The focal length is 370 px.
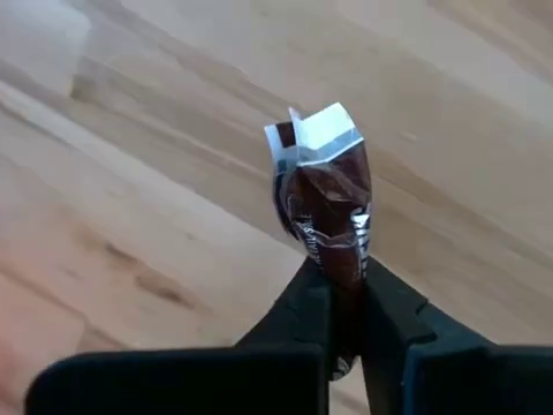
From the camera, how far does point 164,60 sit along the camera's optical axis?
0.151m

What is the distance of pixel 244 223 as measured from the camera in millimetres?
159

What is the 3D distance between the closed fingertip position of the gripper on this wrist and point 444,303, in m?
0.063

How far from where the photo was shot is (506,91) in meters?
0.121

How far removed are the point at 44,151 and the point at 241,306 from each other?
0.113 metres

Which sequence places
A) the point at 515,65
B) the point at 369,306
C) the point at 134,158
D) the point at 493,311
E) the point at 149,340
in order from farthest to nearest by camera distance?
the point at 149,340 → the point at 134,158 → the point at 493,311 → the point at 515,65 → the point at 369,306

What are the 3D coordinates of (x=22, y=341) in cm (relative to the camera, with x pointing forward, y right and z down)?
(21.2, -13.6, 7.2)

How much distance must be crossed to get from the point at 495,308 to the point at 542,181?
52 millimetres

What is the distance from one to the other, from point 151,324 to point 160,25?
0.133m

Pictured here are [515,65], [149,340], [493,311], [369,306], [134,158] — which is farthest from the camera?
[149,340]

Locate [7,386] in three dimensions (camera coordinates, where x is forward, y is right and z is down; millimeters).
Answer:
(225, -151, 101)

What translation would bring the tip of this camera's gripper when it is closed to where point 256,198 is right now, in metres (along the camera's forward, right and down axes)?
(0.048, -0.029, -0.022)

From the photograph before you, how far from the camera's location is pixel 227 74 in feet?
0.478

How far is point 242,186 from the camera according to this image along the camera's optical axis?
155 millimetres

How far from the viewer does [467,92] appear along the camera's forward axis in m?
0.124

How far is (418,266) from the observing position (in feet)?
0.471

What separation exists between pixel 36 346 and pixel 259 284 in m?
0.135

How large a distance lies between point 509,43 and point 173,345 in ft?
0.621

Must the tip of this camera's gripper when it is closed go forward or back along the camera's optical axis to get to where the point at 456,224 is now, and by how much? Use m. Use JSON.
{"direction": "forward", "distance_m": 0.028}

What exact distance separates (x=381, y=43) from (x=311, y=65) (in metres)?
0.026

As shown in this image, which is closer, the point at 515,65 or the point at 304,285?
the point at 304,285

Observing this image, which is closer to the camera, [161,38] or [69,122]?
[161,38]

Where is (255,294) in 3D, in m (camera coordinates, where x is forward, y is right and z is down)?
(0.167, -0.009, 0.038)

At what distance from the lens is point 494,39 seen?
0.387 feet

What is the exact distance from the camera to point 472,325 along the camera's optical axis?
0.143m

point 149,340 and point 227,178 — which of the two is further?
point 149,340

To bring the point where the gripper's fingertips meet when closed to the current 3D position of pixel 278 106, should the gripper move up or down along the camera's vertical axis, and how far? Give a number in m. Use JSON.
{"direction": "up", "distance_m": 0.057}
